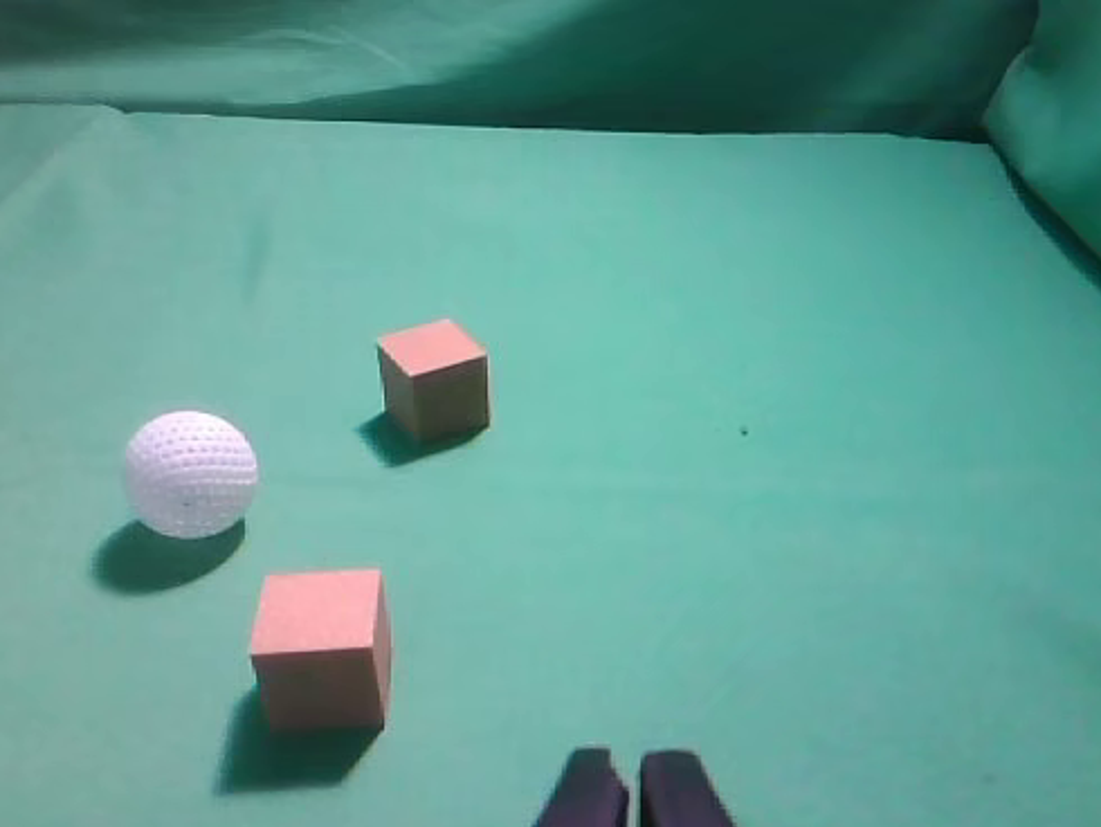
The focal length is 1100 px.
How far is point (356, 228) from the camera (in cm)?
53.8
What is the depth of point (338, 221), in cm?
54.2
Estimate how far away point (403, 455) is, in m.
0.39
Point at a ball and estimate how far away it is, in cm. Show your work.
Location: (192, 473)
Opposite edges: (192, 412), (192, 538)
Size in the image = 538 − 412 = 126 px
True size ≈ 3.8 cm
Distance = focal length × true size ÷ size in the image = 1100 × 3.8 ÷ 126 = 33.2 cm
